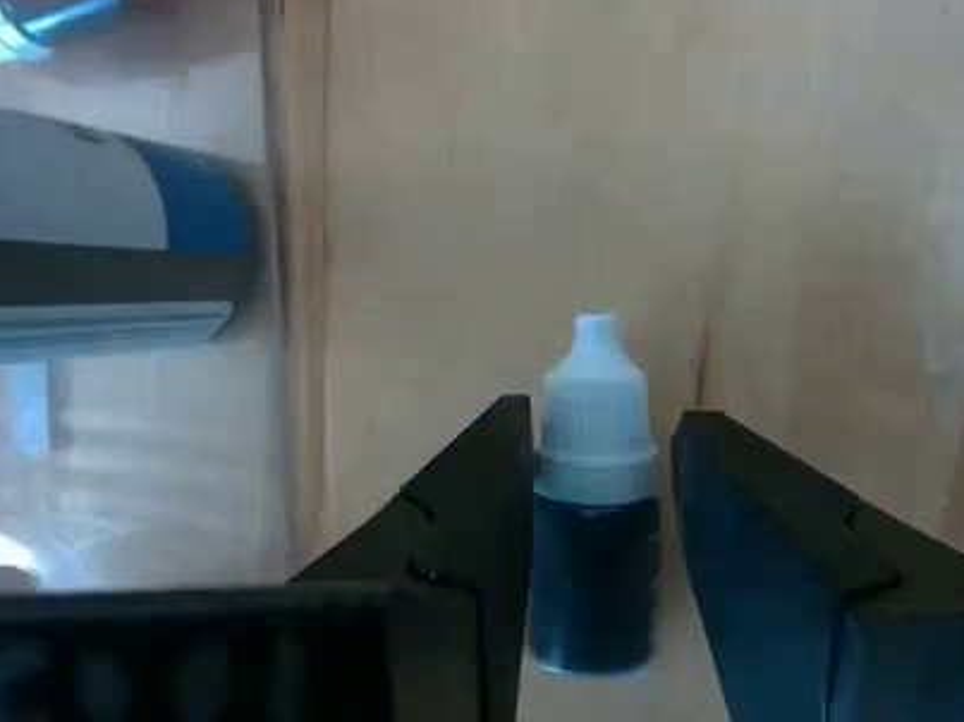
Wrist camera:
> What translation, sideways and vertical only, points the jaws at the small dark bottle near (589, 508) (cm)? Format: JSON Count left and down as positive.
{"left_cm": 0.4, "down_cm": 0.4}
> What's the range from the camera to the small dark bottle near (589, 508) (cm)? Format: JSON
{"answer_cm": 10.0}
